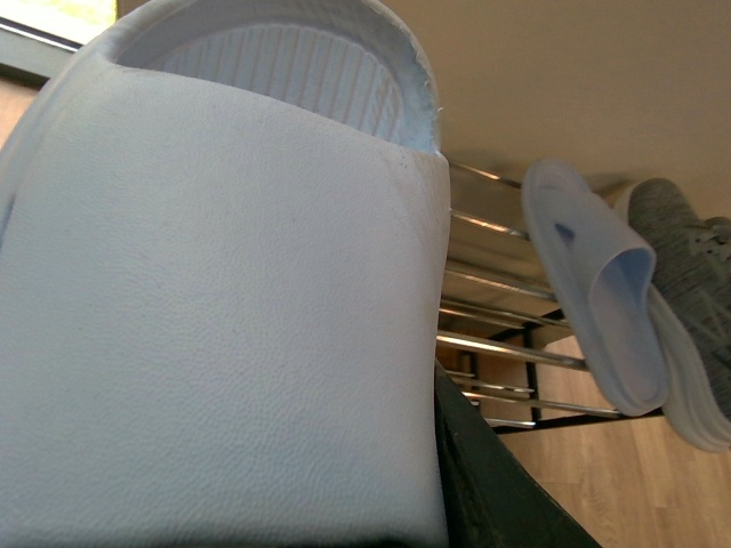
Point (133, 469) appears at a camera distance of 2.2 in.
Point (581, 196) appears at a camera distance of 15.7 in.
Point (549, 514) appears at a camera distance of 2.4 in.
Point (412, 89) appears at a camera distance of 3.9 in.
